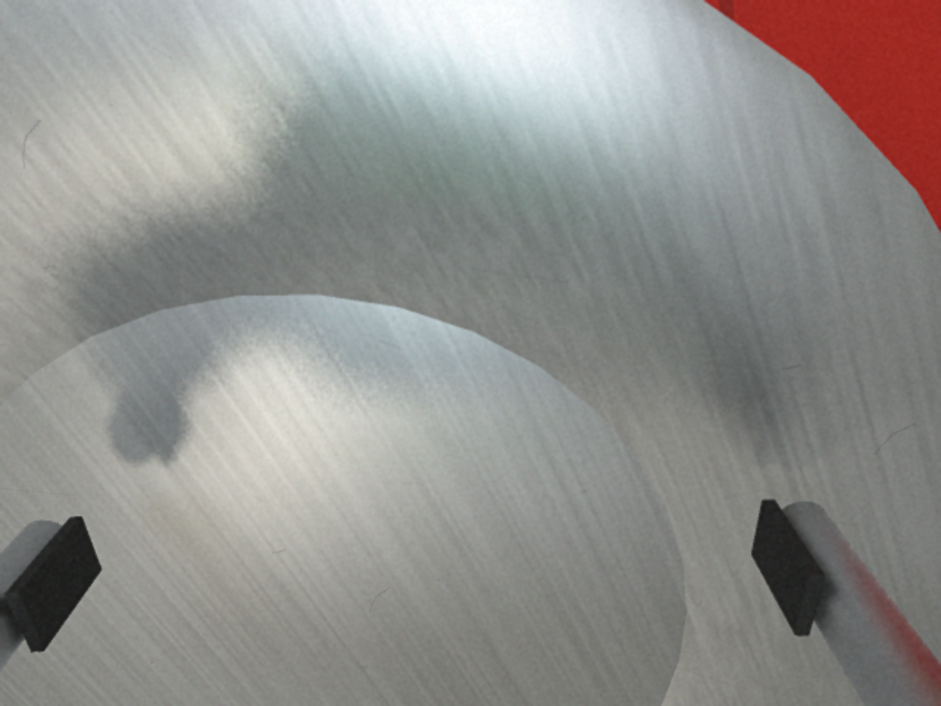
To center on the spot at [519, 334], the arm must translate right.
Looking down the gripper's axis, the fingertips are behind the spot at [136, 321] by two centimetres.
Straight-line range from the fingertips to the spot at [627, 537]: four centimetres.
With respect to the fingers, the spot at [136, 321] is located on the left.
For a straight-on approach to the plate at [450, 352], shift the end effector zero centimetres to the right and two centimetres up.
